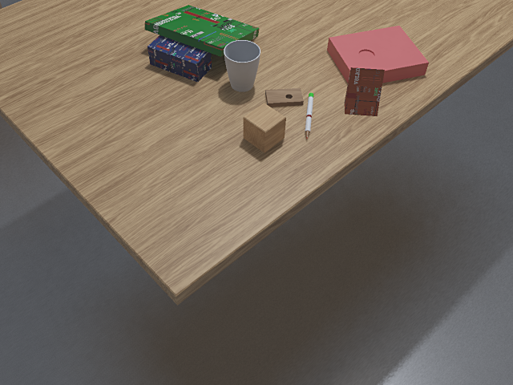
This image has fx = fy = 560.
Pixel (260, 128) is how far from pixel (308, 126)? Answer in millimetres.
110
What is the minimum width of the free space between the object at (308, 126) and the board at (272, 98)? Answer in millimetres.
8
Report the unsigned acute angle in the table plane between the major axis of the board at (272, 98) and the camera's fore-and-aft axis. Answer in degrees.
82
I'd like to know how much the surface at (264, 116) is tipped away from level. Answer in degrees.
0
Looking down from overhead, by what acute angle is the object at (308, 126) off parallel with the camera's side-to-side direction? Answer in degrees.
83
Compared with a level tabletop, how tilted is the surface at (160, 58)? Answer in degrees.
90
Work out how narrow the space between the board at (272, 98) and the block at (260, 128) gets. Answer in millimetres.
47
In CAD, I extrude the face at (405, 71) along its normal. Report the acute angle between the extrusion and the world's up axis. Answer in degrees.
90
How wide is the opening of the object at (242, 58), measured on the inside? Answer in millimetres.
65
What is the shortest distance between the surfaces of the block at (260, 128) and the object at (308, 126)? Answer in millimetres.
38
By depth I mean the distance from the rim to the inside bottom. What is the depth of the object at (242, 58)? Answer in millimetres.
76
